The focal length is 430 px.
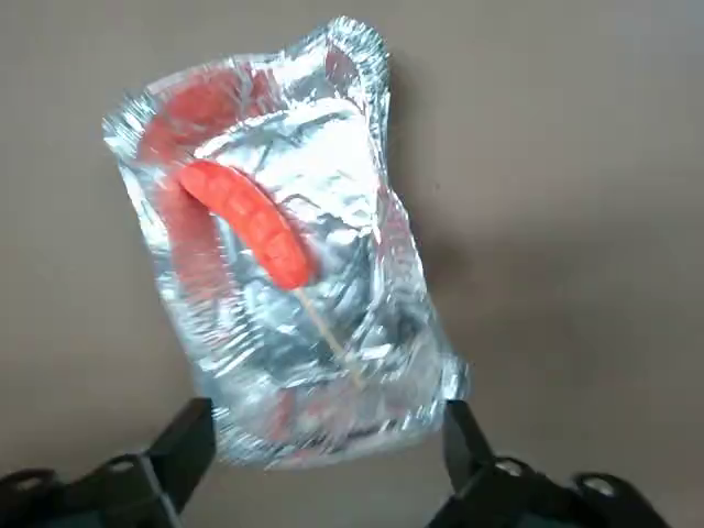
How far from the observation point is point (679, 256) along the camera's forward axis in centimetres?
26.6

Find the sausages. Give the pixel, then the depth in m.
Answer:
[248,220], 0.257 m

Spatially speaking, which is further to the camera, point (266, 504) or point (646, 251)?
point (266, 504)

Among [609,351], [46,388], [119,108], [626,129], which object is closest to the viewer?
[119,108]

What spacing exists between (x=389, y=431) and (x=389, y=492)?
0.270 ft

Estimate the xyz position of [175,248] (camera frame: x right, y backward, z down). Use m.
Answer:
(-0.105, -0.251, -0.013)

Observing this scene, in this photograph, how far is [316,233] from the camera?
265mm

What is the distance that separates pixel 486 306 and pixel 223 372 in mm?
175

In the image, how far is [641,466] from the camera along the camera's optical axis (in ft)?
0.962

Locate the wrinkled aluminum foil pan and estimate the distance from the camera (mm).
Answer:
(363,363), 273 mm

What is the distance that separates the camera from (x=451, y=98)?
0.254 m

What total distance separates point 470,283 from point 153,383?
22.9 cm

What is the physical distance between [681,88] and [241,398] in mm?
326

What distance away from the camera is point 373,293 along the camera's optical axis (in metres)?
0.264

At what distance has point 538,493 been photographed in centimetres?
9.2

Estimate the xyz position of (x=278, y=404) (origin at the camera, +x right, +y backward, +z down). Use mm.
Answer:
(-49, -278, 88)

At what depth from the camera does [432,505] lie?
1.004ft

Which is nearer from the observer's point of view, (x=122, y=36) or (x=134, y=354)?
(x=122, y=36)

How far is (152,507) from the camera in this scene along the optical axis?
7.7 cm
